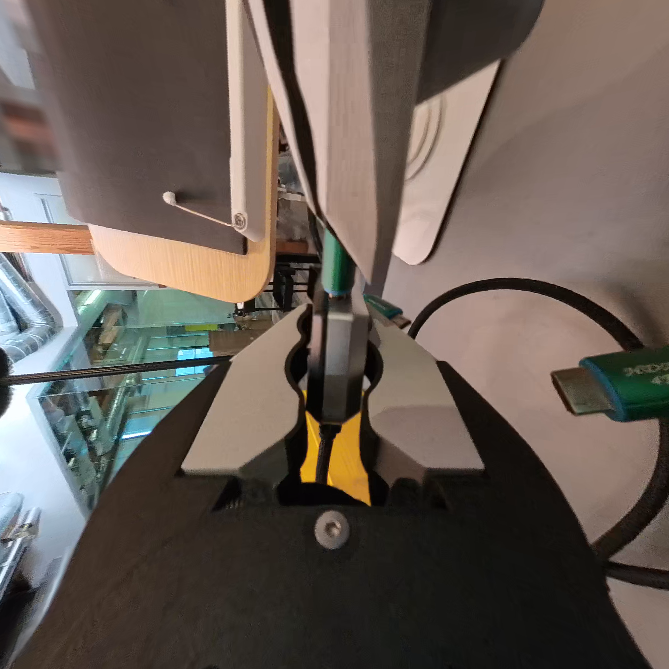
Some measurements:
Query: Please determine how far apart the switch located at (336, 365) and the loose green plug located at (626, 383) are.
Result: The estimated distance from the loose green plug located at (626, 383) to the switch located at (336, 365) is 10.8 cm.
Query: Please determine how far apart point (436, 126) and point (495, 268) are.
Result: The estimated distance from point (495, 268) to point (436, 126) is 14.2 cm.
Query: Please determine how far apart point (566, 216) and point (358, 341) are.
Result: The estimated distance from point (358, 341) to point (566, 216) is 17.8 cm.
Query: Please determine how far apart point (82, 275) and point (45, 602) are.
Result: The estimated distance from point (45, 602) to point (82, 275) is 369.0 cm.
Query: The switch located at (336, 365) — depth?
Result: Seen from the camera, the switch located at (336, 365) lies at a depth of 8.5 cm.
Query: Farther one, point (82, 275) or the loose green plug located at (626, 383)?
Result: Between point (82, 275) and the loose green plug located at (626, 383), the greater distance from the camera belongs to point (82, 275).
